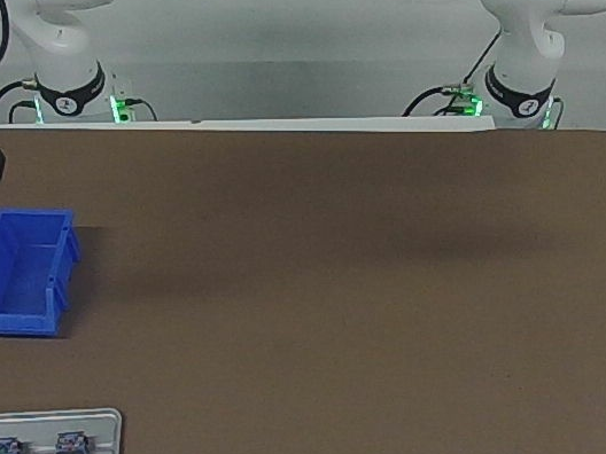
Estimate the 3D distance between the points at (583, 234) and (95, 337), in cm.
76.2
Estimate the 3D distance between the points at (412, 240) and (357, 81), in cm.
96.7
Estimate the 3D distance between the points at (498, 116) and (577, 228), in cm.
31.1
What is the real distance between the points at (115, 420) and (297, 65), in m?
1.258
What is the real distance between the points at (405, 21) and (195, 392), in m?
1.241
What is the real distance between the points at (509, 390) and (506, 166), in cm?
42.0
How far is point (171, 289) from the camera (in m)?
1.047
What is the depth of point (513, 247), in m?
1.101
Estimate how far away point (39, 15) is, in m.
1.153
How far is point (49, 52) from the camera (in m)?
1.194
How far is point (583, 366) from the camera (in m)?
0.977
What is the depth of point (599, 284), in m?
1.061
